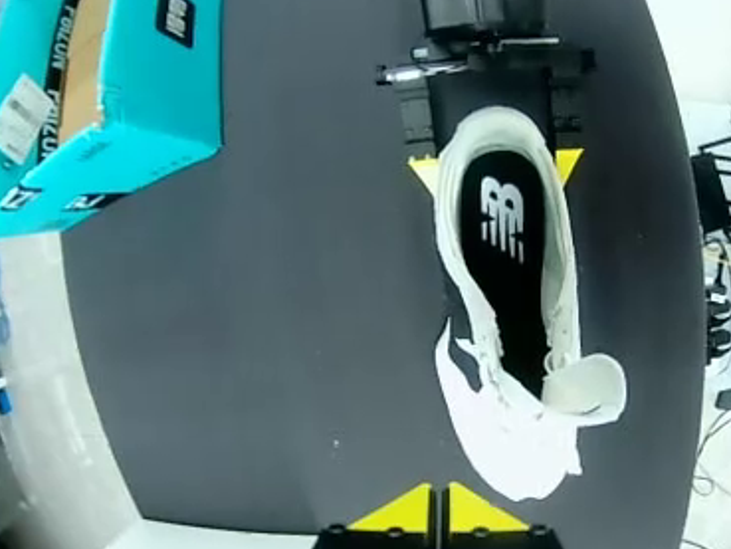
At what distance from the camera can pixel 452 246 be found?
0.811 ft

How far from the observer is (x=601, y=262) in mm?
295

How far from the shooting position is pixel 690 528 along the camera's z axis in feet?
2.933

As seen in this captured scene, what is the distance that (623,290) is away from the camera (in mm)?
292

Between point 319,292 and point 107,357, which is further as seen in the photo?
point 107,357

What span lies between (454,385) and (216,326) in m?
0.233

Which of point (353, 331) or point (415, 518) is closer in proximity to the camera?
point (415, 518)

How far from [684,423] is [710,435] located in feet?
3.270

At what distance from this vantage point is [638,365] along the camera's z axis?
0.291m

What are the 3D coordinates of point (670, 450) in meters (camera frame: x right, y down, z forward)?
(0.279, 0.156, 0.284)

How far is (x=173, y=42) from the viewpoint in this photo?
29.9cm

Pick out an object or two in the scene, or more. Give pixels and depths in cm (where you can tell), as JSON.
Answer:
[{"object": "shoe", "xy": [516, 419]}, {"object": "black insole", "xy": [504, 238], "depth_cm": 27.9}]

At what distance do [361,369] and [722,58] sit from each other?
4.435 ft

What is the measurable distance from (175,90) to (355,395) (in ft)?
1.024

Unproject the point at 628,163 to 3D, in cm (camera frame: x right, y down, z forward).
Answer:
(20.7, -9.9, 28.4)

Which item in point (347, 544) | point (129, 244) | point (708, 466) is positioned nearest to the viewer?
point (347, 544)

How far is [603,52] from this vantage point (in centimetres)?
28.1

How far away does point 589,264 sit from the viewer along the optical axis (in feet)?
0.978
